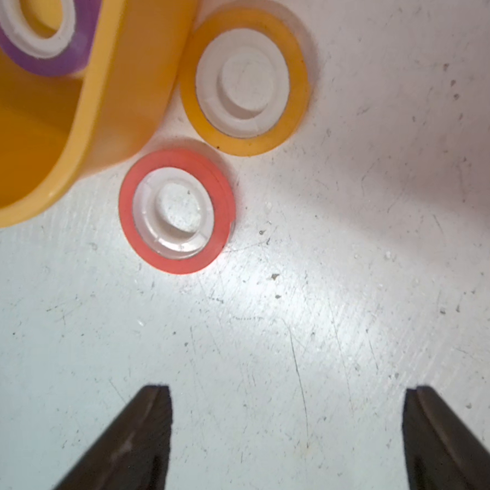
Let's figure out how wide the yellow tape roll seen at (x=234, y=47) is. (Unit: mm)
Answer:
About 54 millimetres
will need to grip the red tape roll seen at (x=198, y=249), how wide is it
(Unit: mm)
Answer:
About 54 millimetres
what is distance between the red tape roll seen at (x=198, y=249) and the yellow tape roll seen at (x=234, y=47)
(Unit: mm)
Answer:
About 83 millimetres
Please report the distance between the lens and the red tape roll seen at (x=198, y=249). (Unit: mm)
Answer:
About 167 millimetres
